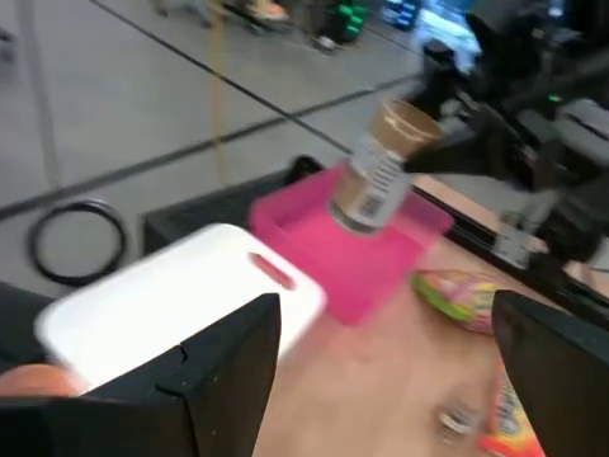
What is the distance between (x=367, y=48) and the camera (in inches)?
192.91

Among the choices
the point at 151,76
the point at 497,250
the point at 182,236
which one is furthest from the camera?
the point at 151,76

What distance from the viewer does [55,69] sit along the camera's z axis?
8.323 feet

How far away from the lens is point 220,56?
340.9 centimetres

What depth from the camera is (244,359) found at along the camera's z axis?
81mm

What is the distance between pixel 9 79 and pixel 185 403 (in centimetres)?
285.3

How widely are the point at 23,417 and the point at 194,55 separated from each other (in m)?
3.617

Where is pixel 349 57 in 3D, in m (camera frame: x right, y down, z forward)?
(0.496, -1.851, 4.442)

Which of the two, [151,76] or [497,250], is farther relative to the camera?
[151,76]

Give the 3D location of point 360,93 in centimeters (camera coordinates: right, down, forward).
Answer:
(51.8, -122.5, 370.7)

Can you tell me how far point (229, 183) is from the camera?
6.959 ft

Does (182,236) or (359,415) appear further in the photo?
(182,236)

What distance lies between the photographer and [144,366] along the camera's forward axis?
0.232 feet

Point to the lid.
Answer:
[406, 123]

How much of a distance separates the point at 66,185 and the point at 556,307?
1.859 meters

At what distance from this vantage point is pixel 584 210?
567mm

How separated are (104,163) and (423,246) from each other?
178.0 cm

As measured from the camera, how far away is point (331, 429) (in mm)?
378
